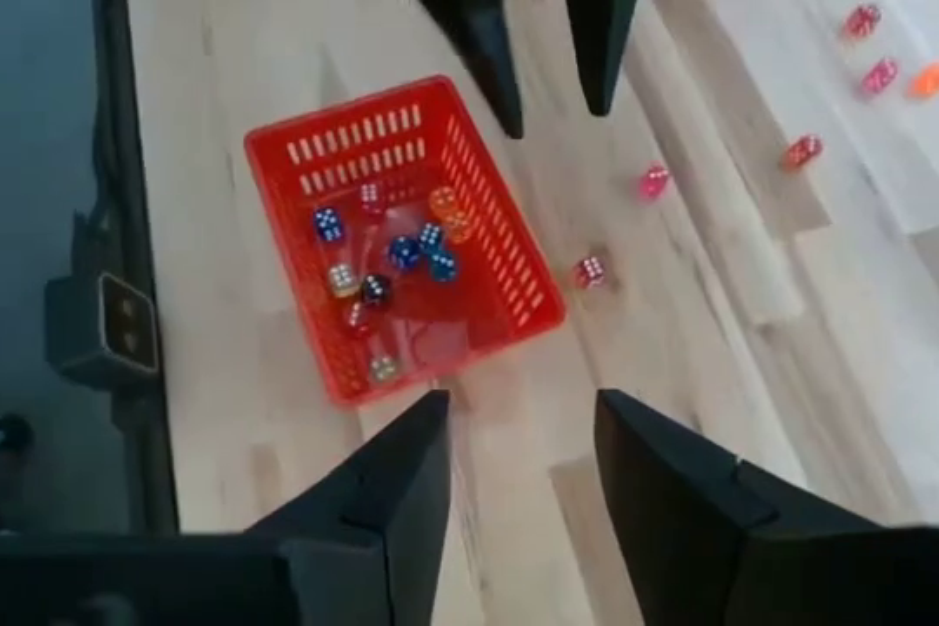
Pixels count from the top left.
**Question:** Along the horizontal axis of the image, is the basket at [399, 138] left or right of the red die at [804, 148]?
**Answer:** Left

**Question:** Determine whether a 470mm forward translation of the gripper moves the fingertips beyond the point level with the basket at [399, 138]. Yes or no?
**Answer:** Yes

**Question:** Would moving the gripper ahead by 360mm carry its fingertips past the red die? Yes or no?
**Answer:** Yes

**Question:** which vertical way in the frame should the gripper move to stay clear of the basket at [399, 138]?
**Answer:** Down

